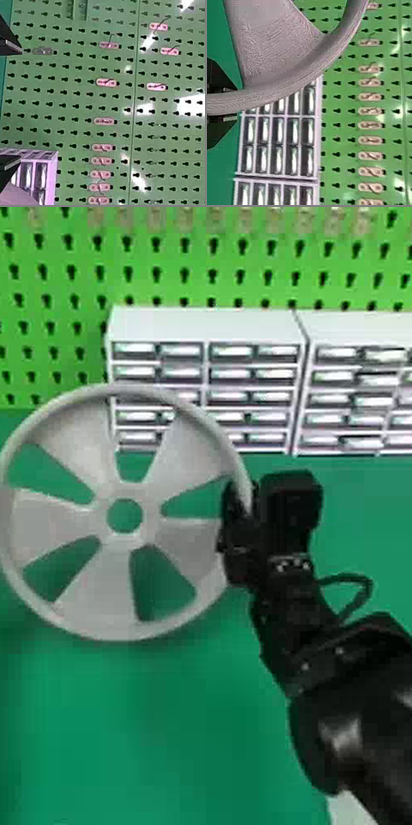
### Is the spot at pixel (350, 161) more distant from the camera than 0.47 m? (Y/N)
Y

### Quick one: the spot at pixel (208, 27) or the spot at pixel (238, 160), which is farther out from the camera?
The spot at pixel (238, 160)

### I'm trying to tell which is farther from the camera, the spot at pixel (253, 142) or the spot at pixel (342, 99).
The spot at pixel (342, 99)

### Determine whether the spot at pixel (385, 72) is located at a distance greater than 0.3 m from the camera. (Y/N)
Y

